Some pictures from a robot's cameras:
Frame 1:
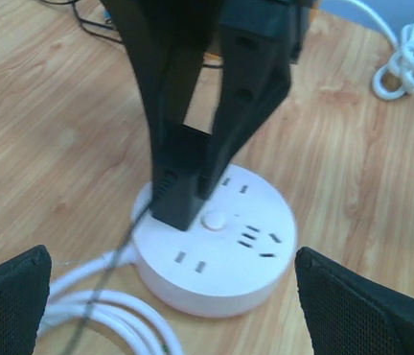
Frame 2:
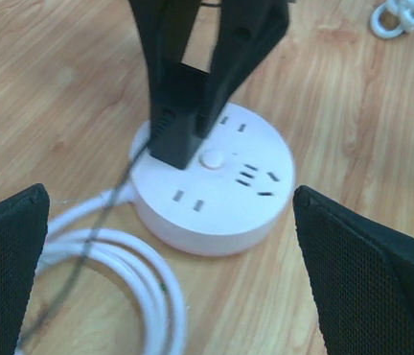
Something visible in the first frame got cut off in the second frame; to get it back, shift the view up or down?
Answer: up
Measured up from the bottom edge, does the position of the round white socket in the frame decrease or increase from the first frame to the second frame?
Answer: increase
